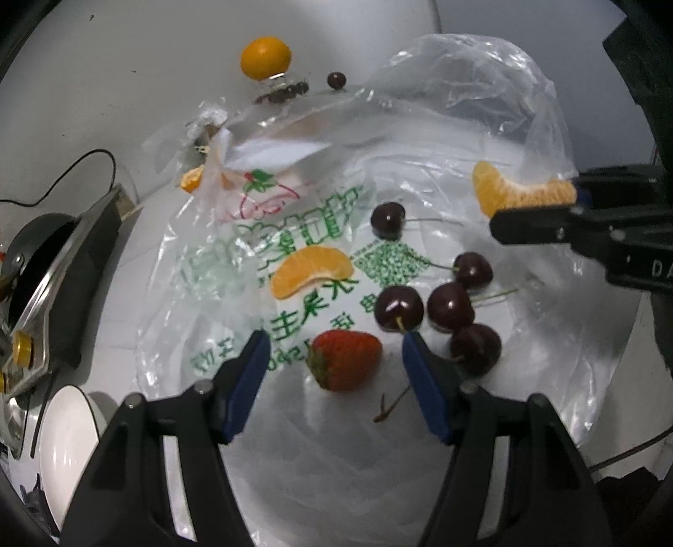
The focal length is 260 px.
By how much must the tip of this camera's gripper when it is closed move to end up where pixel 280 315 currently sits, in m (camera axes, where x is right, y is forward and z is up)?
(-0.037, 0.041, 0.005)

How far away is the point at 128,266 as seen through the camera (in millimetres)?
282

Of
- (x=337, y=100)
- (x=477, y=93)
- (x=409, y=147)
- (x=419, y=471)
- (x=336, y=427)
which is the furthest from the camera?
(x=477, y=93)

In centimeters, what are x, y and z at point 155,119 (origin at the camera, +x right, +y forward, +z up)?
(-39.4, 39.0, 33.4)

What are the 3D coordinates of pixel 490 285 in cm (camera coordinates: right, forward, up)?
(10.1, 14.6, -0.9)

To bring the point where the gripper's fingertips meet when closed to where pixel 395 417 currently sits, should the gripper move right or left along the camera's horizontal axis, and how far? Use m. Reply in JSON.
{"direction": "right", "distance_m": 0.030}

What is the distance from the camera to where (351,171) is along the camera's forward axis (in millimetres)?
207

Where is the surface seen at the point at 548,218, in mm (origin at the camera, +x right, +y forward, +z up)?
(94, 83, 23)

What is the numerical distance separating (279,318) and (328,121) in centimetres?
14.5

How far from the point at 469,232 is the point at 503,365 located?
4.07 inches

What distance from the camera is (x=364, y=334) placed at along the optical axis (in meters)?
0.127

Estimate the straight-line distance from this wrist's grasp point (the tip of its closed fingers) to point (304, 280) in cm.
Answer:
5.9

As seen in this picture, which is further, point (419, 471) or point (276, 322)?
point (276, 322)

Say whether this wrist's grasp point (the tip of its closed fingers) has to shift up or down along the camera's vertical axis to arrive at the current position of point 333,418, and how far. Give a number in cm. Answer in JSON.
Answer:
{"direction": "down", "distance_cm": 4.1}

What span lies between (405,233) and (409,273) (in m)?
0.040

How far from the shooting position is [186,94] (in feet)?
1.282

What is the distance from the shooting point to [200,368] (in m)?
0.154

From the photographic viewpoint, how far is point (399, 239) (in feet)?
0.641

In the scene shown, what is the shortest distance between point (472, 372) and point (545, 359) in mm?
53

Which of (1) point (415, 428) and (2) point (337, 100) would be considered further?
(2) point (337, 100)

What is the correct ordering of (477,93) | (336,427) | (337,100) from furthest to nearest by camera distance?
(477,93)
(337,100)
(336,427)

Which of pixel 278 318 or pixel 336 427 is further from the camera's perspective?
pixel 278 318

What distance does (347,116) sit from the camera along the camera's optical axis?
16.0 centimetres

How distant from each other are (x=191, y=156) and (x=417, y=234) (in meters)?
0.466

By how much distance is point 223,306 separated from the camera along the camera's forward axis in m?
0.180

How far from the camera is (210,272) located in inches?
7.07

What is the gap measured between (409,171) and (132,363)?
0.292 metres
